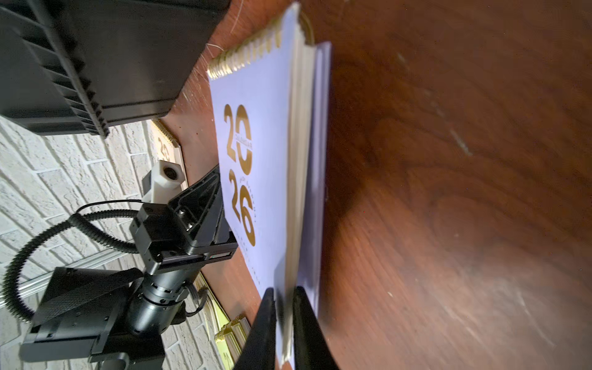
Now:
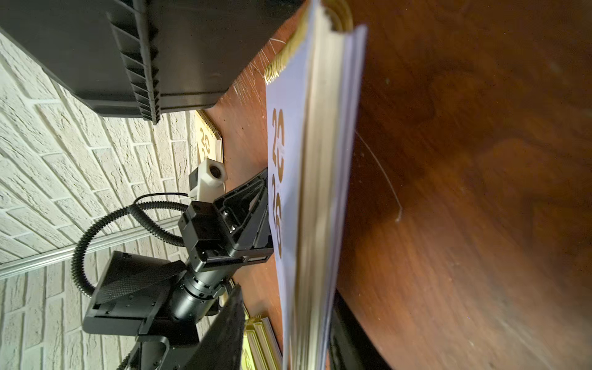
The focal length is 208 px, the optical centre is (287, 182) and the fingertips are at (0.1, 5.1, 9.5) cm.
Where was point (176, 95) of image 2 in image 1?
[122, 106]
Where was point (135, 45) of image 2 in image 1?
[53, 58]
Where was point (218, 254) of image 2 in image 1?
[176, 254]
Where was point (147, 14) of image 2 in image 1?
[57, 28]
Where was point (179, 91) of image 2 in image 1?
[124, 101]
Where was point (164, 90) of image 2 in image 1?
[105, 101]
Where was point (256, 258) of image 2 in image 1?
[219, 255]
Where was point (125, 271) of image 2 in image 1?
[68, 286]
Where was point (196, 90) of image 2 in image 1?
[144, 99]
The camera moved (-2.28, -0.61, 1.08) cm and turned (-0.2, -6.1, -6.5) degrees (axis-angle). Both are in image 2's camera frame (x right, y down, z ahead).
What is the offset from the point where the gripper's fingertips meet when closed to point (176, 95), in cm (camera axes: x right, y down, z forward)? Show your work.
Same point in image 1: (122, 106)
Lens distortion: small, but non-square pixels can throw off triangulation
Depth by eye ≈ 25.5 cm
Right of the camera ≈ -13.5 cm
Down from the camera ≈ -9.9 cm
Offset = (right, down, depth) - fingertips = (-13.5, -9.9, 25.5) - (0.1, 5.1, 9.5) = (-13.6, -15.0, 16.0) cm
Would closing now pinch that exact spot? no
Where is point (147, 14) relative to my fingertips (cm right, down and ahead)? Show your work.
Same point in image 1: (57, 28)
Lens distortion: small
With the camera's turn undone = (57, 28) rotated by (0.2, 6.1, 6.5) degrees = (117, 20)
Disparity in x = 117 - 147 = -30 px
Pixels from centre = 117 - 287 = -170 px
Depth = (focal length * move right - pixels from centre * move ahead) / disparity = (208 * (-2.28) - (-170) * 1.08) / (-30) = (-474.24 - (-183.6)) / (-30) = -290.64 / (-30) = 9.7 cm
Right of the camera ≈ -6.5 cm
Down from the camera ≈ -7.3 cm
Offset = (right, down, depth) - fingertips = (-6.5, -7.3, 9.7) - (0.1, 5.1, 9.5) = (-6.6, -12.4, 0.2) cm
Would closing now pinch that exact spot? no
